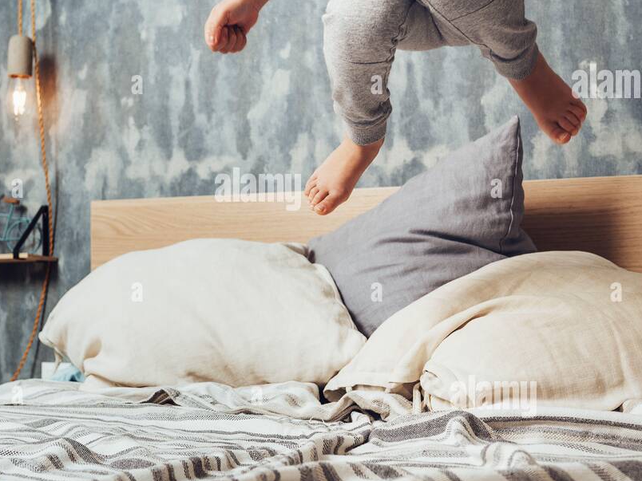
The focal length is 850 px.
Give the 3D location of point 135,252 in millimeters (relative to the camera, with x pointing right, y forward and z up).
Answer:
(-416, 1876, -27)

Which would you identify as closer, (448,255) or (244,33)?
(244,33)

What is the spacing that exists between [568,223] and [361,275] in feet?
1.66

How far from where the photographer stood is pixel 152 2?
2399mm

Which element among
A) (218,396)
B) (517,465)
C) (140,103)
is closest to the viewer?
(517,465)

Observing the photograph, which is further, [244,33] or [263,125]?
[263,125]

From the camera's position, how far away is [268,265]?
1.73 m

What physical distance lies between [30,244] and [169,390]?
1.14m

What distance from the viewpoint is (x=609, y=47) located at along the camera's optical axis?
2.00 m

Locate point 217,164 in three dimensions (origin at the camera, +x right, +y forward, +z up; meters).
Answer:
(-0.28, 2.31, 0.21)

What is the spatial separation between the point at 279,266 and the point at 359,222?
22 cm

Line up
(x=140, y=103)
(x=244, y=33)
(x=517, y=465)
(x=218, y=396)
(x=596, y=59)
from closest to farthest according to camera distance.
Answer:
(x=517, y=465), (x=244, y=33), (x=218, y=396), (x=596, y=59), (x=140, y=103)

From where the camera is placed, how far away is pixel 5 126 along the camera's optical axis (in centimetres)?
253

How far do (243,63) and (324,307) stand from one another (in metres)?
0.93

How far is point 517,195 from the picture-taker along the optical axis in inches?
67.3

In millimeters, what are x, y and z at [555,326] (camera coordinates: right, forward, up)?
(348, 1299, -128)

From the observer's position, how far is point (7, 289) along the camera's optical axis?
8.18 ft

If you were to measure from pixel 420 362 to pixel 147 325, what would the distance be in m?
0.57

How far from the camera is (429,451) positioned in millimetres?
1024

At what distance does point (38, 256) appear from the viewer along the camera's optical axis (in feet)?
7.79

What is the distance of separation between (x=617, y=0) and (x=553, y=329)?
40.9 inches

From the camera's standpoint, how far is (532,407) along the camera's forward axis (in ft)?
3.90

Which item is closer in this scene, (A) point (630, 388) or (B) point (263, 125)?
(A) point (630, 388)
